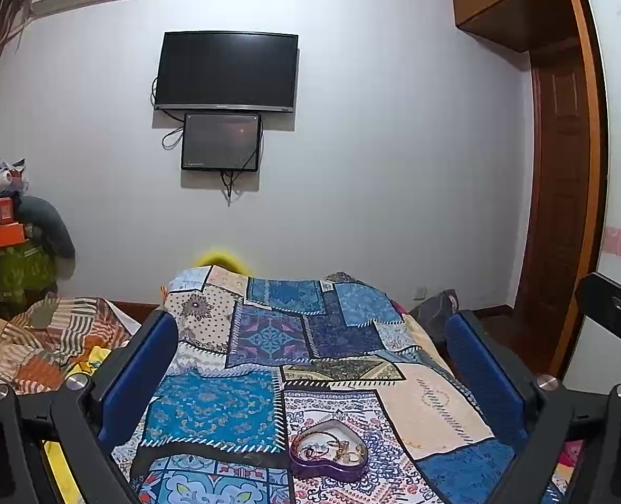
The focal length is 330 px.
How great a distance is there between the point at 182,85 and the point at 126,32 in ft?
1.88

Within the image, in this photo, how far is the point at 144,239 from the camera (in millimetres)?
1612

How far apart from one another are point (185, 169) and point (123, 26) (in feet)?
3.26

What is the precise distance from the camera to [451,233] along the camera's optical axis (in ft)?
6.41

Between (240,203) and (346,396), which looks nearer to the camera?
(346,396)

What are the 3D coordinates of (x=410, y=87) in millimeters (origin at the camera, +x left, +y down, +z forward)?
(-600, -969, 1683)

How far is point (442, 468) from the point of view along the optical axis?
0.34 m

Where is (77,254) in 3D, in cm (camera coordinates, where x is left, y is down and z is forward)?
(135.9, 4.8, 154.4)

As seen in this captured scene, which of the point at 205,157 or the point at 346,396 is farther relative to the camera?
the point at 205,157

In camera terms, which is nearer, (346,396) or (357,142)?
(346,396)

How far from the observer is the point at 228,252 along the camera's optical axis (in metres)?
1.72

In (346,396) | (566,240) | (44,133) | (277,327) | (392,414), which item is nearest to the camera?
(392,414)

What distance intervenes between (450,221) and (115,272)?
205.1 centimetres

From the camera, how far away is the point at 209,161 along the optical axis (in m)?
1.52

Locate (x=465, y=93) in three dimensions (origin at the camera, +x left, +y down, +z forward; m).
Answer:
(-1.012, -1.009, 1.752)

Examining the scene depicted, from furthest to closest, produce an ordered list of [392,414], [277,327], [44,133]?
[44,133]
[277,327]
[392,414]

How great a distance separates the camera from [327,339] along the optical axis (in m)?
0.89

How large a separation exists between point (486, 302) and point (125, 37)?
2.99 metres

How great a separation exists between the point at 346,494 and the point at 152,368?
0.36m

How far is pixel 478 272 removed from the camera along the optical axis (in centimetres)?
207.8

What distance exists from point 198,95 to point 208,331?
3.985 feet

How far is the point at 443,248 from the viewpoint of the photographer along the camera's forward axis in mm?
1969

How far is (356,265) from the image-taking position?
187.8cm
